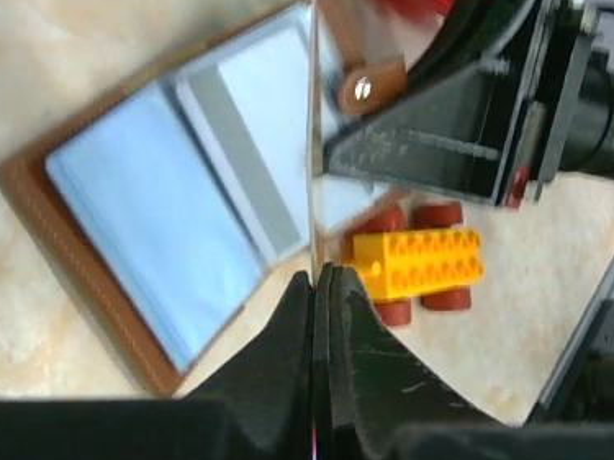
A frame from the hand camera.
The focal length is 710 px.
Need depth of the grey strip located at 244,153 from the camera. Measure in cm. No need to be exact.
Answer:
29
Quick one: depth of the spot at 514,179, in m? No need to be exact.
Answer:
0.31
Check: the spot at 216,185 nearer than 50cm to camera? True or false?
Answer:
true
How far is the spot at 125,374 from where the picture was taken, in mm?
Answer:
261
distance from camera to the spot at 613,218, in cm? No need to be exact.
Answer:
71
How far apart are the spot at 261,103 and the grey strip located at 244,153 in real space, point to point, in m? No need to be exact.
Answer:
0.02
